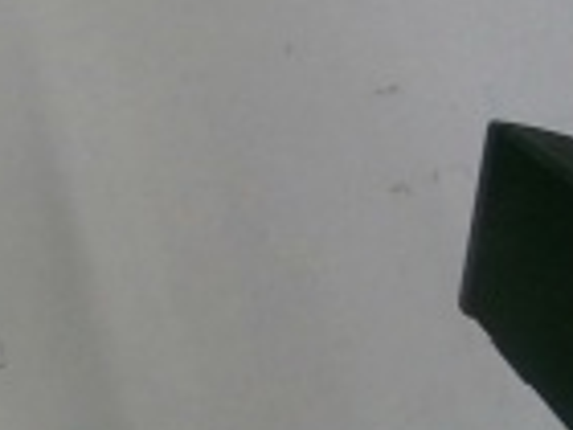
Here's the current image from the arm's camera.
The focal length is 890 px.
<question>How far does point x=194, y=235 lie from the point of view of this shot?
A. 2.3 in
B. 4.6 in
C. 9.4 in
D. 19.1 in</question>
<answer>C.</answer>
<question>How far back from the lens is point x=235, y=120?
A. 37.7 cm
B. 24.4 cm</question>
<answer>B.</answer>
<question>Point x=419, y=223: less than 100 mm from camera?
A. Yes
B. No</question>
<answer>B.</answer>
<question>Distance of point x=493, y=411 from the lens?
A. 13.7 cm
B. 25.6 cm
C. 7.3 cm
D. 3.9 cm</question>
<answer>B.</answer>
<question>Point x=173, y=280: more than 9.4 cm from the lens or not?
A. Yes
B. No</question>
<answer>A.</answer>
